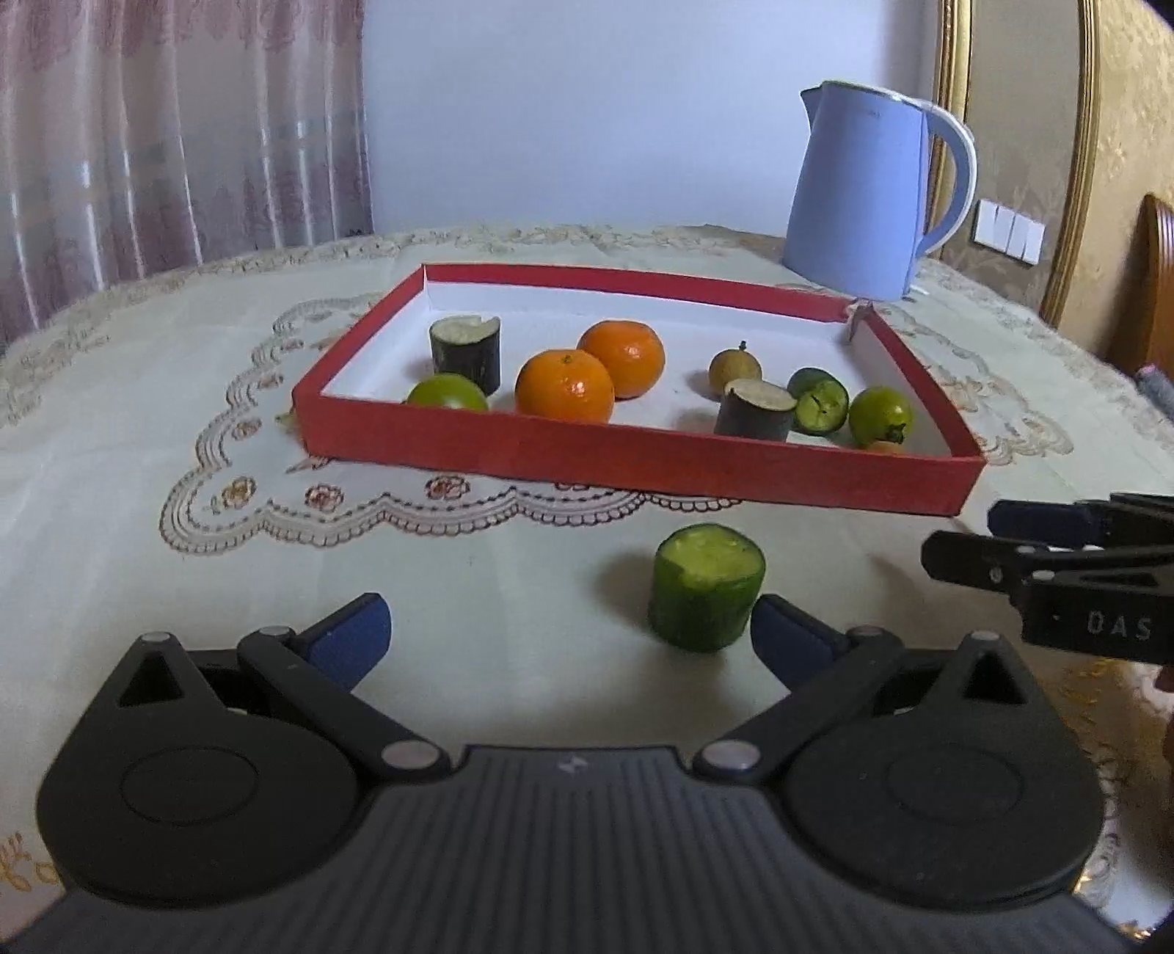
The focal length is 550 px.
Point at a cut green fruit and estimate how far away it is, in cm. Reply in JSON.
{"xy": [706, 571], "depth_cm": 14.9}
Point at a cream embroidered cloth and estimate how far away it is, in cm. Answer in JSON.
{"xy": [165, 498], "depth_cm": 20.0}
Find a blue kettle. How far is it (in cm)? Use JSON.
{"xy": [858, 236], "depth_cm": 47.0}
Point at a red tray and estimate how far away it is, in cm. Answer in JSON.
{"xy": [658, 445], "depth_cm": 20.5}
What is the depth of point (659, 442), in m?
0.204
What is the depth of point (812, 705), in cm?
6.9
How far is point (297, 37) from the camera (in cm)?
75.8
